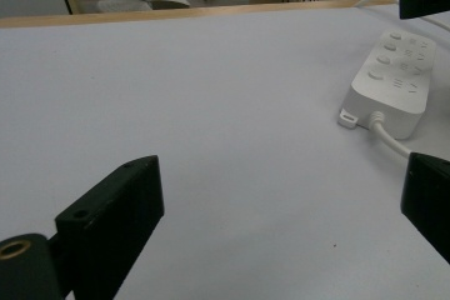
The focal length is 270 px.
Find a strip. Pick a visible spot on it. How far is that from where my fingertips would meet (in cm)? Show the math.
Where the fingertips would meet: at (277, 168), depth: about 11.4 cm
Strip: at (393, 81), depth: about 25.8 cm
Forward = object depth - fingertip depth = 25.8 - 11.4 = 14.4 cm
Right of the fingertips: about 12.3 cm
Down from the fingertips: about -7.3 cm
Distance = sqrt(forward^2 + right^2 + down^2) = sqrt(14.4^2 + 12.3^2 + (-7.3)^2) = 20.3 cm
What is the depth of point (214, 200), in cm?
18.7
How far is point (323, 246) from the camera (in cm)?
17.1
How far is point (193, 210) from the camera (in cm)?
18.0
